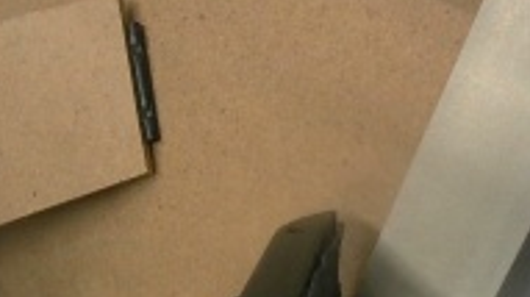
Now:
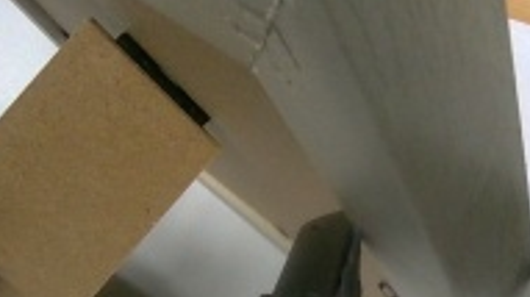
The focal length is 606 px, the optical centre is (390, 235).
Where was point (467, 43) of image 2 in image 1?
moved
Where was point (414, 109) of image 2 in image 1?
moved
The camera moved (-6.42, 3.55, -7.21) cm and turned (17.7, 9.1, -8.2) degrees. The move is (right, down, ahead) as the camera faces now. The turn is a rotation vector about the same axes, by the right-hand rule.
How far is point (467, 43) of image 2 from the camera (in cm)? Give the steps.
In image 1: it moved, so can't triangulate
Estimated depth ≈ 6.8 cm
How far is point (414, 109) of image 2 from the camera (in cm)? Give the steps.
In image 1: it moved, so can't triangulate
Estimated depth ≈ 6.8 cm
